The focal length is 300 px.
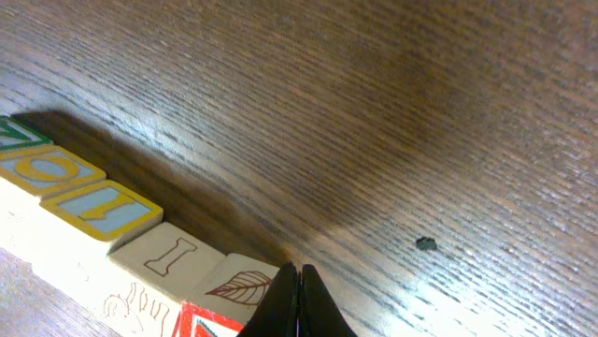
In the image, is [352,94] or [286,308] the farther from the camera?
[352,94]

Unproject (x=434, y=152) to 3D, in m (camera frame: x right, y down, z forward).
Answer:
(0.041, -0.005, 0.089)

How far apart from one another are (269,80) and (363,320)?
9.1 cm

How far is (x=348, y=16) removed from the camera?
0.286 ft

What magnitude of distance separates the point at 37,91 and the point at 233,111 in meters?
0.094

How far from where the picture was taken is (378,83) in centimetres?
8.9

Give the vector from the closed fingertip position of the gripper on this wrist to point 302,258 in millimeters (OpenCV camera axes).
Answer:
(2, -2, 16)

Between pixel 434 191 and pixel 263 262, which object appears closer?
pixel 434 191

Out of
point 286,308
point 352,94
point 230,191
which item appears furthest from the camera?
point 230,191

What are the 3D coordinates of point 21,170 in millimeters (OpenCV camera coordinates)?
(-101, 1, 110)

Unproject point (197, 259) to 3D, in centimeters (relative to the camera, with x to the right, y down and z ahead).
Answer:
(-3.6, 3.4, 11.2)

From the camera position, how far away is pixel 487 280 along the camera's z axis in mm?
94

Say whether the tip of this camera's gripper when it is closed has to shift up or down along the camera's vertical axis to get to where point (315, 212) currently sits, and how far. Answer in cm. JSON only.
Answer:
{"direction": "up", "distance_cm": 2.0}

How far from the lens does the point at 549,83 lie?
0.254ft

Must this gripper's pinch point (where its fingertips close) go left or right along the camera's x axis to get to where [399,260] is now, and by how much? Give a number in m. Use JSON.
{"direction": "right", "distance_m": 0.034}

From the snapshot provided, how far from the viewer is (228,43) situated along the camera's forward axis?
0.326 ft

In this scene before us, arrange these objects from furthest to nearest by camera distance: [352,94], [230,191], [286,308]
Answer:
[230,191] > [352,94] > [286,308]

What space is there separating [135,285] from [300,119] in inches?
2.95

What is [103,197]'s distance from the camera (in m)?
0.115

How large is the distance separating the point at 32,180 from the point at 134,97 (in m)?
0.046

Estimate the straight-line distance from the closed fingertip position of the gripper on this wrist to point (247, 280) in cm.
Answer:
2.0

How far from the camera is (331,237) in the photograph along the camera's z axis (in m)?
0.106

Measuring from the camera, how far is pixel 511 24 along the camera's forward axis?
0.251 ft

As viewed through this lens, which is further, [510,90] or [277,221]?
[277,221]

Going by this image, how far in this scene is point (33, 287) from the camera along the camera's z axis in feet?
0.545

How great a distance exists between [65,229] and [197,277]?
0.046 metres

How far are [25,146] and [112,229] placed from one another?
0.058 m
